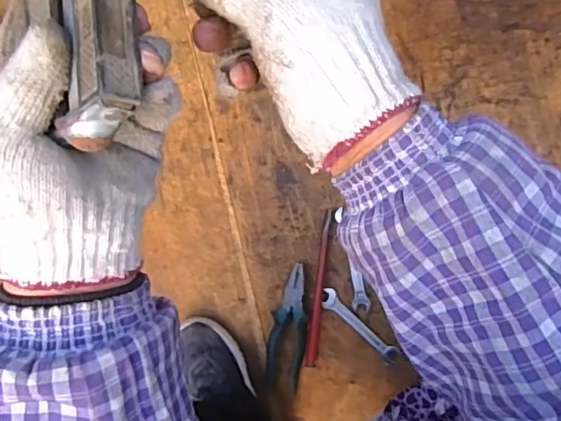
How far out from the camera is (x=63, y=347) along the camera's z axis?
281 millimetres

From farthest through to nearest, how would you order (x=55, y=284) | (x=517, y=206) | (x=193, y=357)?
(x=193, y=357) > (x=55, y=284) > (x=517, y=206)

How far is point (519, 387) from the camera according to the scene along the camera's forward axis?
25.4cm

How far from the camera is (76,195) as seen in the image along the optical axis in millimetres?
270

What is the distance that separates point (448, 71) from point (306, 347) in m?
0.461

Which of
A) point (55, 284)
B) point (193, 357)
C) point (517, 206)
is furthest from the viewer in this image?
point (193, 357)

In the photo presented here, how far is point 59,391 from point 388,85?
210mm

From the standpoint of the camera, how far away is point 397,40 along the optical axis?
85.0 centimetres

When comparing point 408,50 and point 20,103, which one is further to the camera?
point 408,50

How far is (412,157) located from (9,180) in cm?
18.4

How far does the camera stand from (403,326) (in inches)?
11.30

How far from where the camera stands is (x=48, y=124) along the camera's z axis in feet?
0.860

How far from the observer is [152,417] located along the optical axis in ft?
0.977

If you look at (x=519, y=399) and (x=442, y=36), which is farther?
(x=442, y=36)

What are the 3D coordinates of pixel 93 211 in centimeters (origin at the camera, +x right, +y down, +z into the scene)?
(-9.3, 0.1, 27.8)

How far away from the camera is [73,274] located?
28.1 cm

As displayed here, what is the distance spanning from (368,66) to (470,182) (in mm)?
70

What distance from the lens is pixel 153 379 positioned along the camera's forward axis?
0.298m

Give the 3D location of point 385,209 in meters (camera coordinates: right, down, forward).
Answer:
(0.050, 0.000, 0.266)

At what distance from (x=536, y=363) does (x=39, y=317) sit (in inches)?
9.23

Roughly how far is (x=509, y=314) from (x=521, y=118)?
64.3 centimetres

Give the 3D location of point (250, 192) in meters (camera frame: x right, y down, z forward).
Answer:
(-0.045, -0.028, 0.847)
